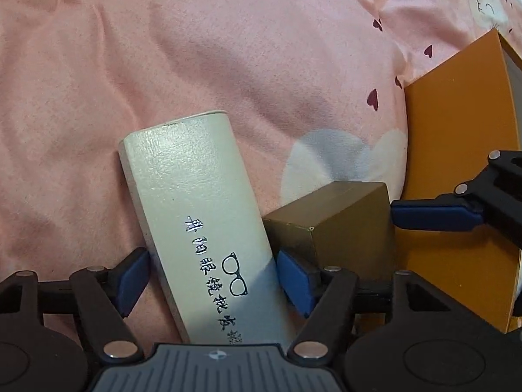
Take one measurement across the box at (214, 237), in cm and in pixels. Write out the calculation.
Actual size: about 4.8 cm
Edges: (152, 258), (262, 223)
Apparent size = sqrt((262 - 152)^2 + (258 - 223)^2) = 115 px
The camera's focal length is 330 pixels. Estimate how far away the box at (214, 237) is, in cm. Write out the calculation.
Distance from the camera = focal length * actual size / apparent size = 330 * 4.8 / 115 = 13.8 cm
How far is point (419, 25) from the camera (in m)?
0.267
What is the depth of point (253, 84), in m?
0.170
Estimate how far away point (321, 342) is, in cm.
6.2
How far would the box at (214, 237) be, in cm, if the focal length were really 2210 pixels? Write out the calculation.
Distance from the camera = focal length * actual size / apparent size = 2210 * 4.8 / 115 = 92.2 cm
